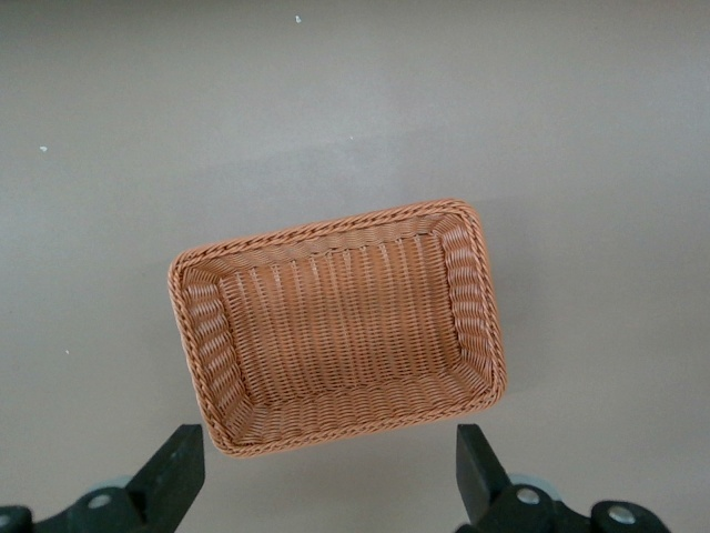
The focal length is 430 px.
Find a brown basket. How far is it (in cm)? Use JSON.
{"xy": [348, 327], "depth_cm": 49.9}
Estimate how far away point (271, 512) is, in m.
0.528
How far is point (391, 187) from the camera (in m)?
0.482
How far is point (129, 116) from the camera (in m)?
0.463
